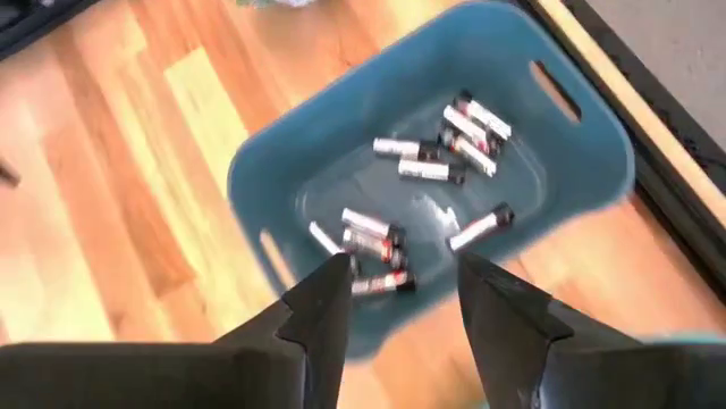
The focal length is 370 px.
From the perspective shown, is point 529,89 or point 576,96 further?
point 529,89

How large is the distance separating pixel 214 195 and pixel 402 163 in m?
0.156

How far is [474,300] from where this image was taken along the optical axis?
90 mm

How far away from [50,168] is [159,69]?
134 millimetres

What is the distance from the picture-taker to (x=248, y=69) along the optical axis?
0.322m

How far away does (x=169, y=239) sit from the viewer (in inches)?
11.99

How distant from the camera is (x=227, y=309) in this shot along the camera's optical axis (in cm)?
28.7

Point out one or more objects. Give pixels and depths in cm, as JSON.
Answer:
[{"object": "blue plastic bin", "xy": [590, 148], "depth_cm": 21.2}]

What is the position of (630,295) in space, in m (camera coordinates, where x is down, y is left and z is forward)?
(0.058, -0.177, 0.247)

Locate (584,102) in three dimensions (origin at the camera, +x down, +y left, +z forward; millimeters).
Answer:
(-58, -119, 201)

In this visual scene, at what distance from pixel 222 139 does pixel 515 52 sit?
0.767 feet

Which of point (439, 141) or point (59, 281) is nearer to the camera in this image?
point (439, 141)

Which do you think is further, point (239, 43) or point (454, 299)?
point (239, 43)

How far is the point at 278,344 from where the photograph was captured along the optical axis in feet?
0.190

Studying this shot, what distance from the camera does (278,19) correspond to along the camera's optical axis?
12.86 inches

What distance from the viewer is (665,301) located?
0.243 metres

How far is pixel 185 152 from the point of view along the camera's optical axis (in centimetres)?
31.7

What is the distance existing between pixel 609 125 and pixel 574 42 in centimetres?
11.7
